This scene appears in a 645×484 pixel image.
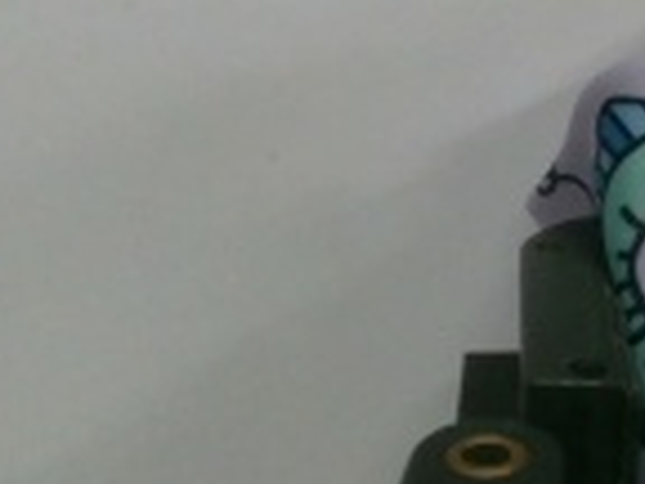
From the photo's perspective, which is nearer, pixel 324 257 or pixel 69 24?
pixel 324 257

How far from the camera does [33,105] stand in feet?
0.49

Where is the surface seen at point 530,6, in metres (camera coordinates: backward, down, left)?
(-0.160, -0.040, -0.035)

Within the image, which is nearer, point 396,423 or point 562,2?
point 396,423

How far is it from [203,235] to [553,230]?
0.05m

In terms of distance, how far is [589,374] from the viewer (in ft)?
0.26

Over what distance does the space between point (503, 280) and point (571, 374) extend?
0.176 ft

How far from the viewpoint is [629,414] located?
2.95 inches

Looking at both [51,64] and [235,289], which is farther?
[51,64]

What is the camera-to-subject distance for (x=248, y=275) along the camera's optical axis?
0.13 m

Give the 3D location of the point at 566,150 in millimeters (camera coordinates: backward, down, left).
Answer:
(-117, -11, -30)

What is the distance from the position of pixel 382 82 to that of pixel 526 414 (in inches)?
3.27

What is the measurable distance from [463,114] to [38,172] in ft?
0.20

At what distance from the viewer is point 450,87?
0.492 feet

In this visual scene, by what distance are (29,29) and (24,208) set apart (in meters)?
0.03

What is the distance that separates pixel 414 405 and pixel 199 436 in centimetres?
2.6

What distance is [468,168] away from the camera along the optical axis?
14.1 cm

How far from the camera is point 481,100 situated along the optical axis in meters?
0.15

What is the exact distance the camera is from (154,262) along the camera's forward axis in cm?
13.4

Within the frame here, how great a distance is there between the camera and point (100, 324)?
5.07 inches

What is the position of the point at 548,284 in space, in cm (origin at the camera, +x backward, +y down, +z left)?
(-9.2, 0.4, -2.2)
